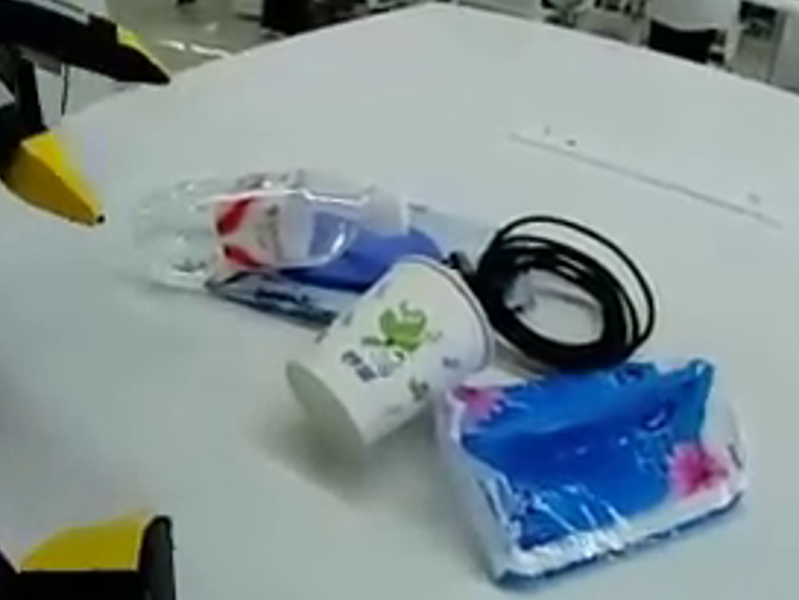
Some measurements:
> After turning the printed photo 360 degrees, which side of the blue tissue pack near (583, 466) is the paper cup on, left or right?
left
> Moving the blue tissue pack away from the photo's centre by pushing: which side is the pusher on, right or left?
left
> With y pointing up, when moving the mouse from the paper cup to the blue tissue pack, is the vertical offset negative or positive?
negative
